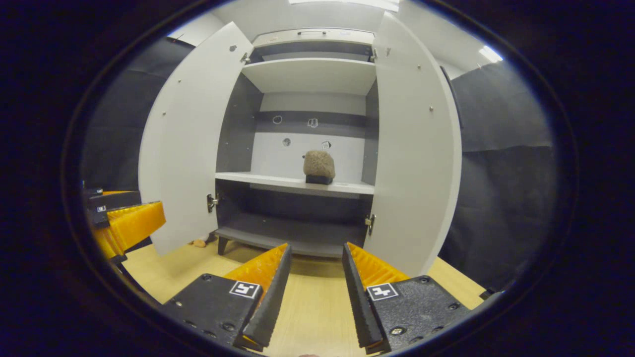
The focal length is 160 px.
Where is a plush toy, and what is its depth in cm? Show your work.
Pixel: (318, 160)
Edge pixels: (303, 167), (334, 167)
Apparent size = 334 − 303 = 31 px
Actual size ≈ 6.7 cm
Distance from the camera = focal length × actual size ÷ apparent size = 160 × 6.7 ÷ 31 = 34.6 cm
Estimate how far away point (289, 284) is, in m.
0.35
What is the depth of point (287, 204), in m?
0.64
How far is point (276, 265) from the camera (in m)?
0.10
